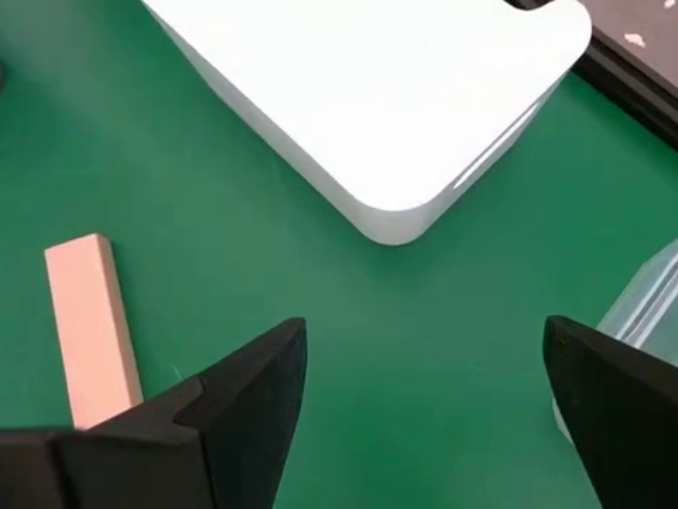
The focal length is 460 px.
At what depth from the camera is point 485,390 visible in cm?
23.1

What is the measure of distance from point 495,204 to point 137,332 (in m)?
0.21

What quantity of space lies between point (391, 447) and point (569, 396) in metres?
0.16

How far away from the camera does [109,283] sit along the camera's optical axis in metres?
0.26

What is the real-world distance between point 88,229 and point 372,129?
188 millimetres

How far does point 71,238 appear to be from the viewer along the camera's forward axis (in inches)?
11.05

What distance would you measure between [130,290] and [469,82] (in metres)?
0.21

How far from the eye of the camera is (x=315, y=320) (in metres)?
0.25

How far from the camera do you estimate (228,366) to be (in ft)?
0.26

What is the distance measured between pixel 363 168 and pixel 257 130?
113mm

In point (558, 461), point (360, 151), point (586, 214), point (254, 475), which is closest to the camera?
point (254, 475)

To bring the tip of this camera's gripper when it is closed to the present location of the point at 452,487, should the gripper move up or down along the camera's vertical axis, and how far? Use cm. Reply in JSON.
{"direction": "down", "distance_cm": 9.6}

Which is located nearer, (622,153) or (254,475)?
(254,475)

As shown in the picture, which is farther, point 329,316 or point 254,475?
point 329,316

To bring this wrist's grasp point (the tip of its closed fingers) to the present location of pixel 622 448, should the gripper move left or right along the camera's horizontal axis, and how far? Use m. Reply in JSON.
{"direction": "right", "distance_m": 0.028}

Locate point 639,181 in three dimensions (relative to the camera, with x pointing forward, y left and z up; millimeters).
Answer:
(253, -177, 43)

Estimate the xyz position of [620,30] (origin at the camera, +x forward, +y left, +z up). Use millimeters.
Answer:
(277, -181, 144)

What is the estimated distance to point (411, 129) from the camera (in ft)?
0.62

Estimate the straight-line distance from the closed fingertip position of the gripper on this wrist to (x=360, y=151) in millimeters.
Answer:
102

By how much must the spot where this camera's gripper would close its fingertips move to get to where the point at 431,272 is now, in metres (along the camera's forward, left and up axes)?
(0.144, -0.032, 0.009)

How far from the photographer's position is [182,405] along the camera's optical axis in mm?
65

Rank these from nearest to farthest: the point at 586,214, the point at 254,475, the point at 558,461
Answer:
the point at 254,475
the point at 558,461
the point at 586,214

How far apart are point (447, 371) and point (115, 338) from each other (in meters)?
0.17

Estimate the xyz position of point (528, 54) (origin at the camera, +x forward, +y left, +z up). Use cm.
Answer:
(19.8, -8.6, 9.0)

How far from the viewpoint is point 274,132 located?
0.22 meters

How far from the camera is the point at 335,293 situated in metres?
0.26

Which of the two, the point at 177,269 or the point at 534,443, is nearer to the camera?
the point at 534,443
